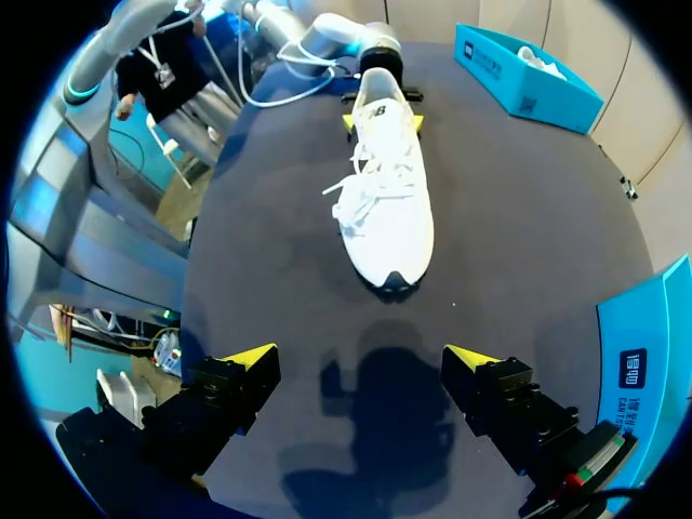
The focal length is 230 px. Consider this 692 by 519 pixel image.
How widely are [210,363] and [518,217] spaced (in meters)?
0.354

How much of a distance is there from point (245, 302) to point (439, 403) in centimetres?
26.6

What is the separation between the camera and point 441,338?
22.6 centimetres

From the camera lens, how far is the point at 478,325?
0.224 meters

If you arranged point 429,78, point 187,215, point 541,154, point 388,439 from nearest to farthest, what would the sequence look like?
point 388,439 → point 541,154 → point 429,78 → point 187,215

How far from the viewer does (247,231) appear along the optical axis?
30.7 cm

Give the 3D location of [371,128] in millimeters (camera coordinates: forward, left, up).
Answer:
(215, -11, 150)

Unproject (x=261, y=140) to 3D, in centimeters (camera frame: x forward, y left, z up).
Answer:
(38.2, 20.5, 25.8)

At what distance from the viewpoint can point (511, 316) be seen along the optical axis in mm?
220

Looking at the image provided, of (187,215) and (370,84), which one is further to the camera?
(187,215)

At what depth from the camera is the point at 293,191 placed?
31.7 centimetres

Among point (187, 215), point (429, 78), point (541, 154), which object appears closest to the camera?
point (541, 154)

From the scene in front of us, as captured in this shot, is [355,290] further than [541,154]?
No

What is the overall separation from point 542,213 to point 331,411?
15.33 inches

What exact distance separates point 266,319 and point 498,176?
38.6 centimetres

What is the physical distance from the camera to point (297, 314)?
25.7 cm

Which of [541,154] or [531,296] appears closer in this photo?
[531,296]

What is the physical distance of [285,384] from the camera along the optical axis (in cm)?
23.1

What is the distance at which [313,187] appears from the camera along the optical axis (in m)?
0.315

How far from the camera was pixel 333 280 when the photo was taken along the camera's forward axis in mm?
265

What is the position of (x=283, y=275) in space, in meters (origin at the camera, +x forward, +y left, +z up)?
(0.275, 0.097, -0.011)

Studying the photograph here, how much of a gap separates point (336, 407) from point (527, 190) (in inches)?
15.60

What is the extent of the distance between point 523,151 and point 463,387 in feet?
1.361
